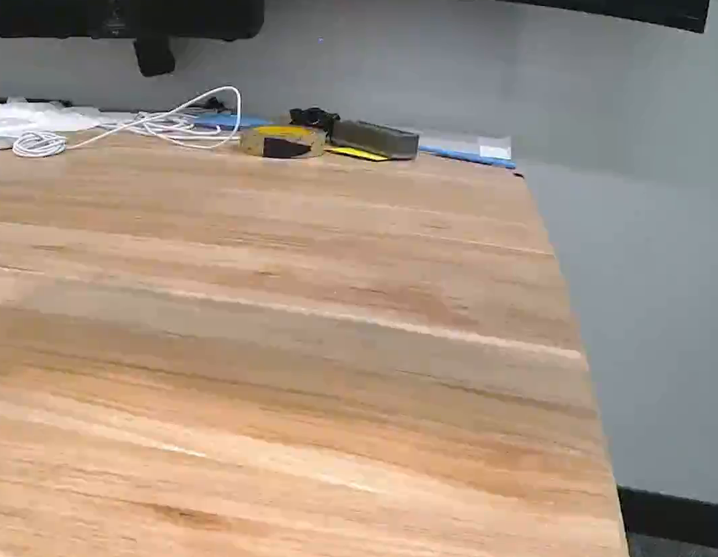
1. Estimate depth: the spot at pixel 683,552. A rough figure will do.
140 centimetres
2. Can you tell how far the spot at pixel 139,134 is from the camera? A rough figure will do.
95 centimetres
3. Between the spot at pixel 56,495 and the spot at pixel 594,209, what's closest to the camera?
the spot at pixel 56,495
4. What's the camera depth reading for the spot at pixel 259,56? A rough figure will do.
118 centimetres
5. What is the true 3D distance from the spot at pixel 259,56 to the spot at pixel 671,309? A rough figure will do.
85 centimetres
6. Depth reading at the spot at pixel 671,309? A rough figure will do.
127 centimetres
